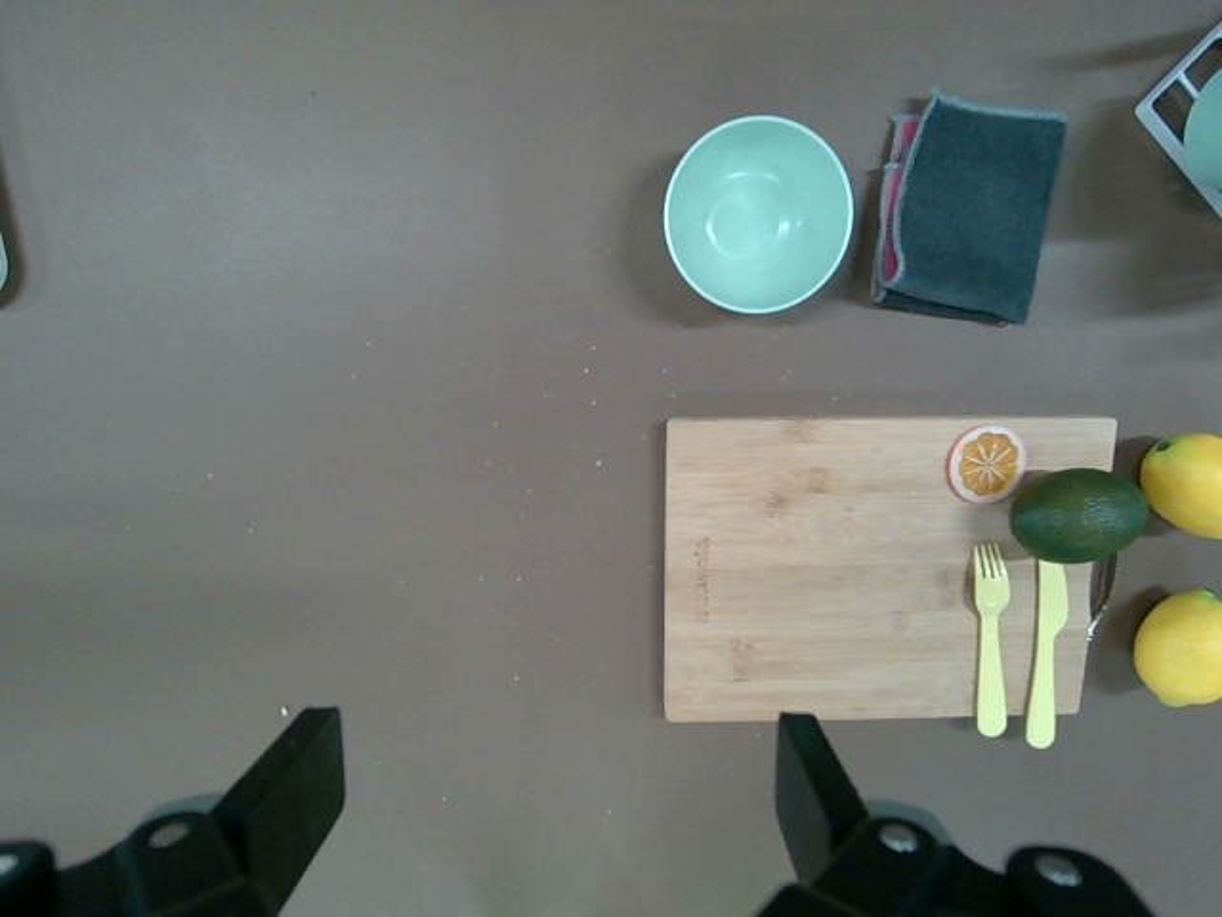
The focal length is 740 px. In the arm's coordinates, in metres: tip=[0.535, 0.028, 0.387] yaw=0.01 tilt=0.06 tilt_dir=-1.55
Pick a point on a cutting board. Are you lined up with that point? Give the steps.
Cutting board: pixel (821, 535)
Going straight down, the gripper lands at: (595, 452)
Gap right in the image ≈ 0.166 m
Gap up in the image ≈ -0.062 m
Image right, in the arm's axes = (cos(yaw), sin(yaw)) = (cos(0.01), sin(0.01)) = (1.000, 0.010)
Image up, in the arm's axes = (-sin(yaw), cos(yaw)) = (-0.010, 1.000)
Move = gap right * image right + gap up * image up = 0.166 * (1.000, 0.010) + (-0.062) * (-0.010, 1.000) = (0.167, -0.060) m
New position = tip + move = (0.535, 0.028) + (0.167, -0.060) = (0.702, -0.032) m
Length of the move = sqrt(0.167^2 + (-0.060)^2) = 0.177 m
Lined up (within 0.02 m)? 0.177 >= 0.02, so no
